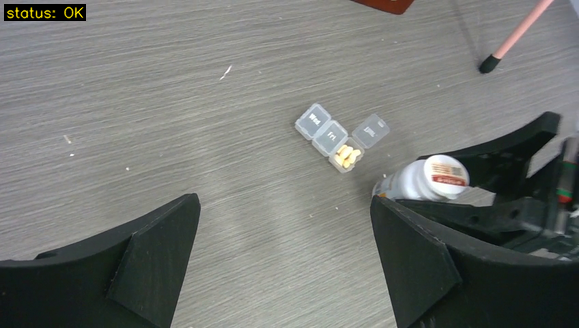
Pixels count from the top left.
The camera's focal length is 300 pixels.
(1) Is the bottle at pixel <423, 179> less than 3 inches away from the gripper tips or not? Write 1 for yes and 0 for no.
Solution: 0
